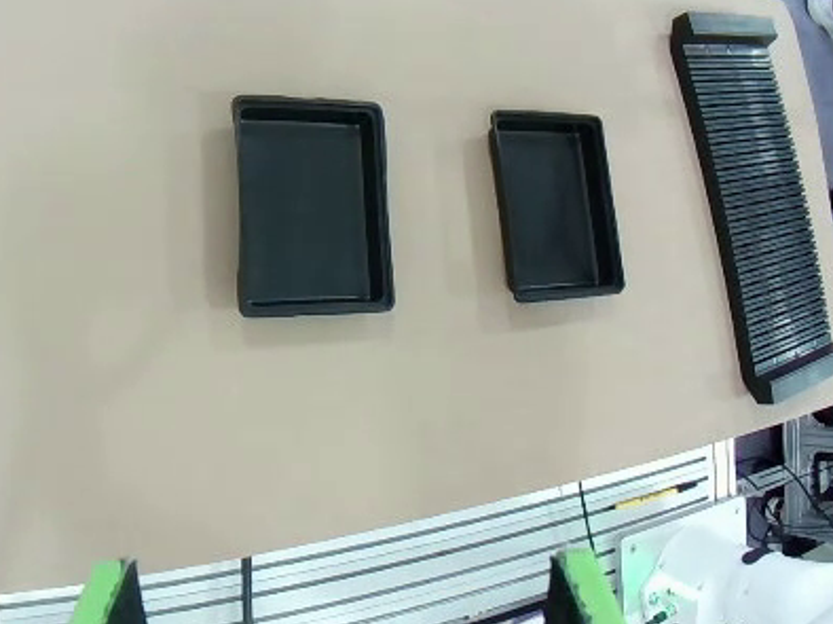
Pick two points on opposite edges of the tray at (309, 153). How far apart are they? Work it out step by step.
Real size ≈ 13.0 cm
Edges: (240, 207), (385, 204)
Size in pixels = sqrt((385 - 240)^2 + (207 - 204)^2) = 145 px
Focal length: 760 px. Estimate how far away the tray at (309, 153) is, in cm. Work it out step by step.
Depth = focal length * real size / size in pixels = 760 * 13.0 / 145 = 68.1 cm
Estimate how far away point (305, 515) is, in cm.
66.6
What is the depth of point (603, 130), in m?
0.786
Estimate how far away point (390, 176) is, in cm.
70.1
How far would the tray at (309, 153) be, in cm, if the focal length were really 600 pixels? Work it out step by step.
Depth = focal length * real size / size in pixels = 600 * 13.0 / 145 = 53.8 cm
